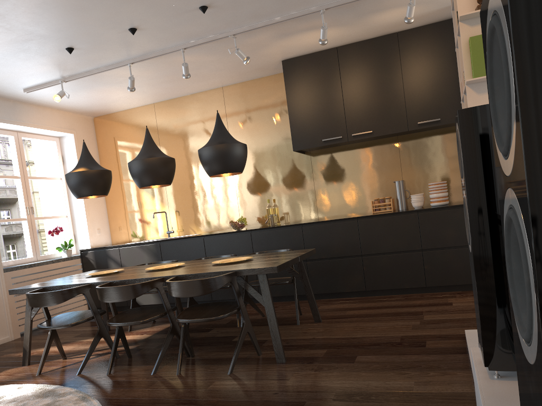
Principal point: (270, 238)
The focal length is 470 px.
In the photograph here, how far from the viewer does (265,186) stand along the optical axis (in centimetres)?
613

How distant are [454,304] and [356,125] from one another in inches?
86.3

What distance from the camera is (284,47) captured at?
5011 mm

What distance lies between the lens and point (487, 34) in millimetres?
706

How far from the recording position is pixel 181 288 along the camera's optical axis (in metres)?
3.17

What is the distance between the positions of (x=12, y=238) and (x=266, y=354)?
57.7 meters

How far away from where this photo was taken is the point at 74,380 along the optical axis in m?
3.49

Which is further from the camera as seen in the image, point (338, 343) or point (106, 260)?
point (106, 260)

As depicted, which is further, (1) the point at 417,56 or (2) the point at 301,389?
(1) the point at 417,56

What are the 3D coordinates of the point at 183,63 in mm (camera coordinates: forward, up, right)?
(4673, 1749, -875)

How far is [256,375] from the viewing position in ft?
10.1

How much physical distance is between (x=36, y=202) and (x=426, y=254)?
59.3 m

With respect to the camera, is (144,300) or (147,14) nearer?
(147,14)

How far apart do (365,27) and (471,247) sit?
147 inches

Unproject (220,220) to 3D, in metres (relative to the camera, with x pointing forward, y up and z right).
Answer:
(6.40, 0.24, -0.69)

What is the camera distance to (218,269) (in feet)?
11.4

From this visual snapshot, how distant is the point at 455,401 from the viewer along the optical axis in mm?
2327

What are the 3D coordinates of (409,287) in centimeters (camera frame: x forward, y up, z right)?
(495, -52, 147)

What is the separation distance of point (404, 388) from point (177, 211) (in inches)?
185

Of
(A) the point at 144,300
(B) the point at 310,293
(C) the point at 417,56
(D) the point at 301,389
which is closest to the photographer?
(D) the point at 301,389

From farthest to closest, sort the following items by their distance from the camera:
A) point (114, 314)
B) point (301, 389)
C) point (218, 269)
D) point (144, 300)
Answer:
point (144, 300) → point (114, 314) → point (218, 269) → point (301, 389)

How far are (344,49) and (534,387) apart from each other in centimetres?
510

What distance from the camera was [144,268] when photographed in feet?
14.6
